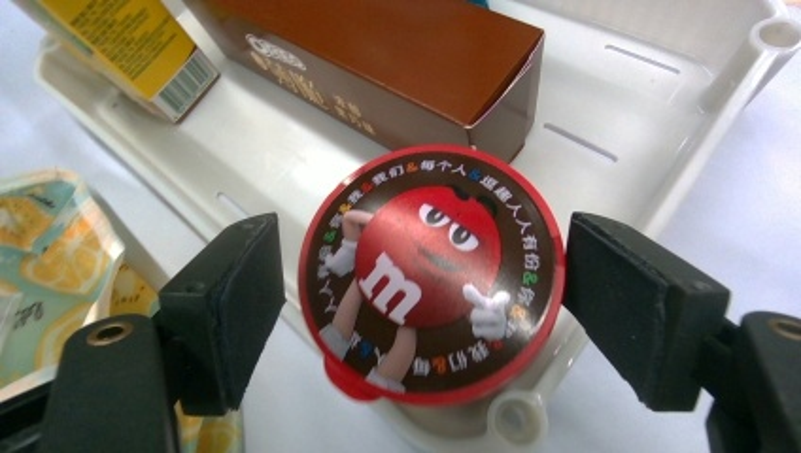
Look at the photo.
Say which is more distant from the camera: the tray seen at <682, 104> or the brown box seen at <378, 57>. The tray
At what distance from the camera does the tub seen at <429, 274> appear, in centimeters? 8.4 centimeters
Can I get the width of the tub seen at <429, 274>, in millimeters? 55 millimeters
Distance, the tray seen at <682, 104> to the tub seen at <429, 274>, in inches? 6.5 inches
